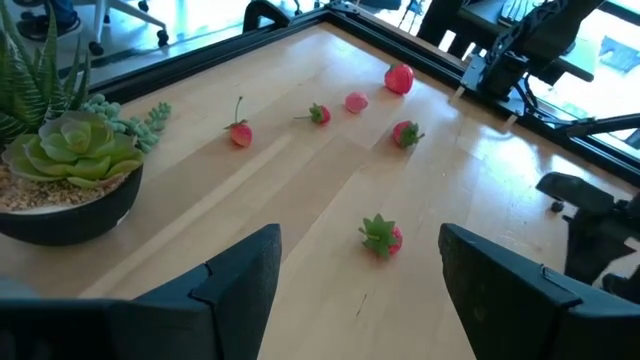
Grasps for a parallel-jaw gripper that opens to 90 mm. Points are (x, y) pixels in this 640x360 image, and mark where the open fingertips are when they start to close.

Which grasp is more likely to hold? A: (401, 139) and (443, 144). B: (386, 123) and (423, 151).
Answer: B

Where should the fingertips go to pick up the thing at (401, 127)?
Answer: [[386, 130], [422, 147]]

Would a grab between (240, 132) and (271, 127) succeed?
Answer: No

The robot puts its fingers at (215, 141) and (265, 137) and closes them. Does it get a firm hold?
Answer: Yes

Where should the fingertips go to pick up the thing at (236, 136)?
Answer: [[219, 137], [258, 135]]

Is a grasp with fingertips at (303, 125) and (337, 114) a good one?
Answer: Yes

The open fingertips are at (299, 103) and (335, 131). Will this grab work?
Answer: Yes

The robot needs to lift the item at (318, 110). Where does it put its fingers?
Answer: [[300, 103], [335, 131]]

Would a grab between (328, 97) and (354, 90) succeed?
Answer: No

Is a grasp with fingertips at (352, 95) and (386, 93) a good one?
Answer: No

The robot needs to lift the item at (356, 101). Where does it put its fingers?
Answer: [[338, 98], [371, 112]]

